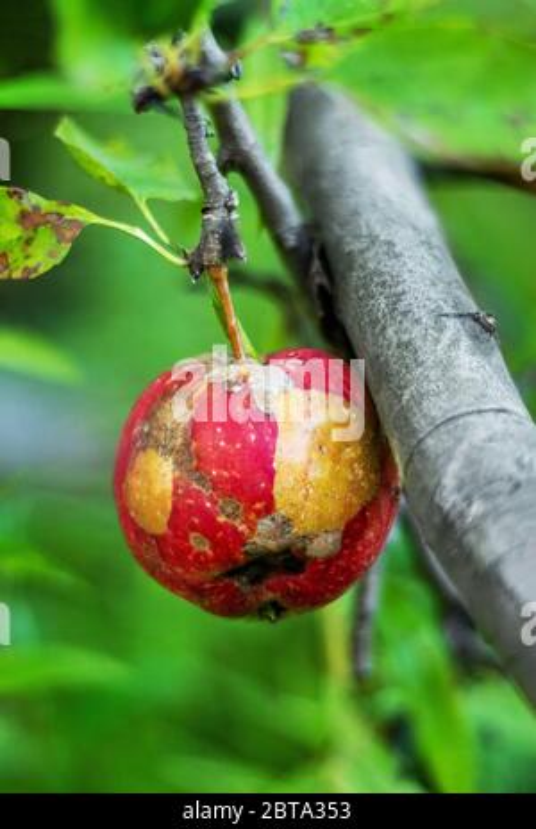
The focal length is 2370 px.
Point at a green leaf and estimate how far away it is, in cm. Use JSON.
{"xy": [124, 167], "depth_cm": 59.9}
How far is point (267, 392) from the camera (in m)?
0.520
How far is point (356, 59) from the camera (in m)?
0.572
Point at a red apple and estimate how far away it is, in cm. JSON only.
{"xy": [254, 481], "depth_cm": 50.9}
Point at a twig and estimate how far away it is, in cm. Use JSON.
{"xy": [258, 174], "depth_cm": 59.1}
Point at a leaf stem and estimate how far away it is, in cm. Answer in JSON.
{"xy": [143, 238], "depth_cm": 52.3}
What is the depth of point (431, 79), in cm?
58.3
